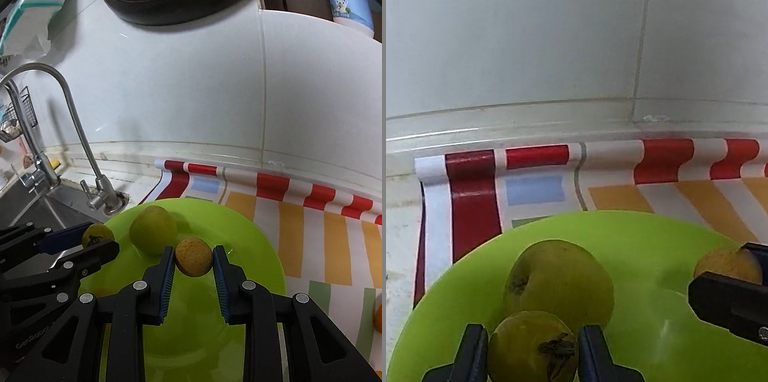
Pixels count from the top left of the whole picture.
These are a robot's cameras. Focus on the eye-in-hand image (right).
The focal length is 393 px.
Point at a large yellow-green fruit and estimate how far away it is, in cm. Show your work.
Position in the image: (559, 282)
Endpoints: (510, 270), (614, 299)
Span in pixels = sqrt((614 - 510)^2 + (299 - 270)^2) = 108 px
Actual span ≈ 4.7 cm
Distance from the camera = focal length * actual span / span in pixels = 393 * 4.7 / 108 = 17.1 cm
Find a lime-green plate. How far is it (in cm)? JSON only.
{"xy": [688, 372], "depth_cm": 17.2}
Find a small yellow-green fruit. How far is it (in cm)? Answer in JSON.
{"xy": [530, 358], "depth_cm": 10.6}
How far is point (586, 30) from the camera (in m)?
0.228
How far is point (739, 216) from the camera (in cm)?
26.6
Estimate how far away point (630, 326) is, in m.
0.192
